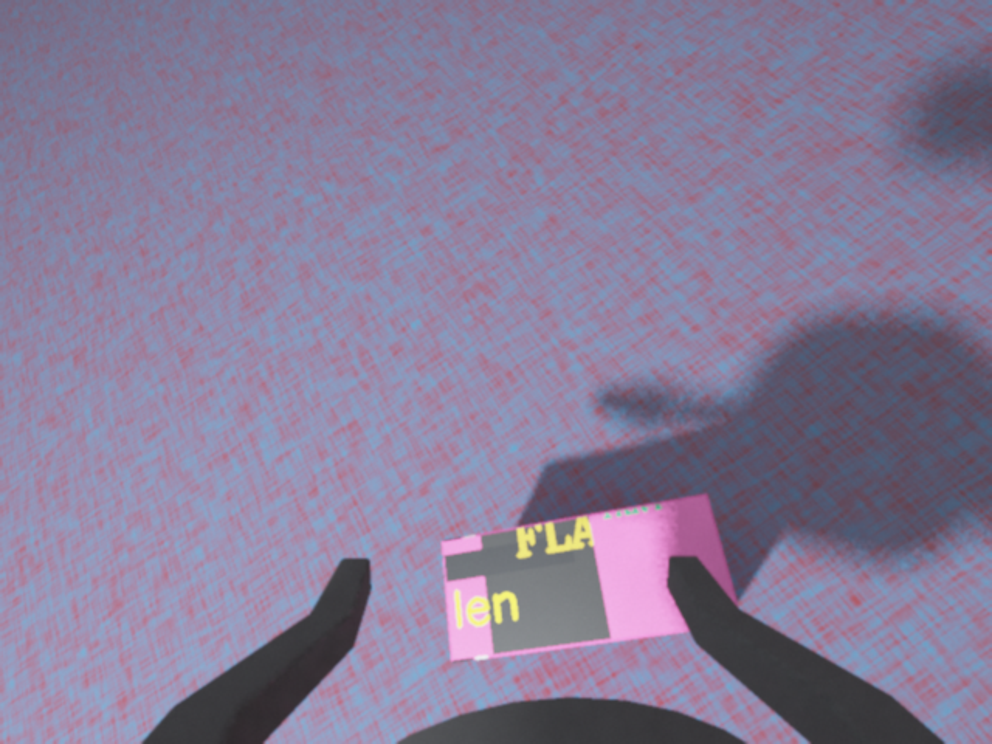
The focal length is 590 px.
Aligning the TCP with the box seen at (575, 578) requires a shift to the right.
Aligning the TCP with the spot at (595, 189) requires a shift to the right.
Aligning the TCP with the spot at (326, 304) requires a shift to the left.
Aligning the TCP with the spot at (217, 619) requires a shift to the left.
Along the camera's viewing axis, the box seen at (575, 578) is 205 mm out.
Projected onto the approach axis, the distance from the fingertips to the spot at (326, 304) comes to 261 mm.
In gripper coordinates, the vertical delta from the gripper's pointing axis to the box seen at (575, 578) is 32 mm down.
